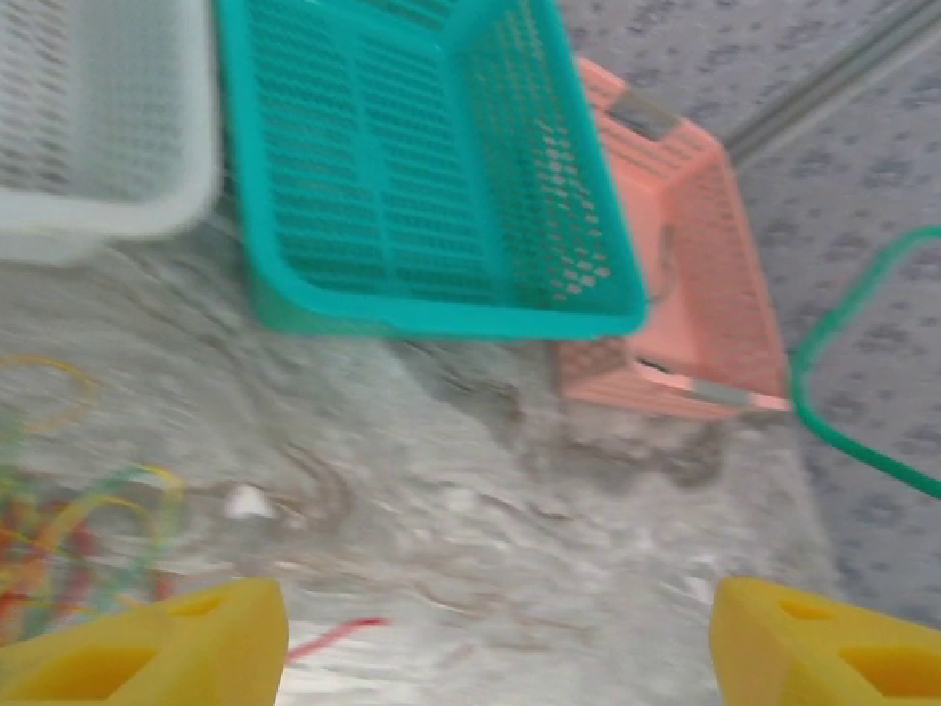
Euclidean distance, fingertips → the white basket seen at (95, 85) in cm? No need to be exact.
37 centimetres

how far the teal basket seen at (428, 197) from gripper fingers
[cm] No need to be exact.
42 centimetres

